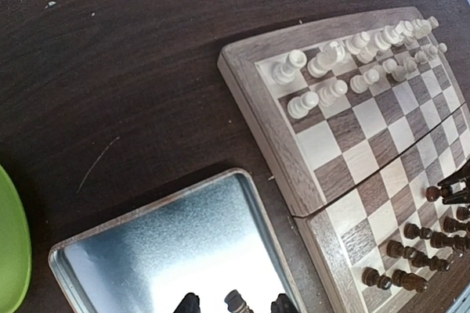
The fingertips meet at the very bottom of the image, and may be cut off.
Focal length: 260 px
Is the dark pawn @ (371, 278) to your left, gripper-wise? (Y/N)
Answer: N.
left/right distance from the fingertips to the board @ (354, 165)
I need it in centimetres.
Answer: 9.6 cm to the right.
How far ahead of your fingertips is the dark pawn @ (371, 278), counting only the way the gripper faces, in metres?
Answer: Roughly 0.070 m.
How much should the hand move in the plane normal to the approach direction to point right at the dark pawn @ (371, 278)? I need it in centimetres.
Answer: The in-plane displacement from the gripper axis to the dark pawn @ (371, 278) amounts to 11.3 cm to the right and 7.3 cm down.
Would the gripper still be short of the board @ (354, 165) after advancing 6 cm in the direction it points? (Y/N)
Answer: Y.
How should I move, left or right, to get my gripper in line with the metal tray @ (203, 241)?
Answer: My answer: left.
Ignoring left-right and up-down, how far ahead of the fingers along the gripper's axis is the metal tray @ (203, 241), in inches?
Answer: I'd say 3.6 in.
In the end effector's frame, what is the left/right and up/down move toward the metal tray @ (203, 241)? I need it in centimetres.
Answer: It's 2.5 cm to the left and 4.4 cm down.
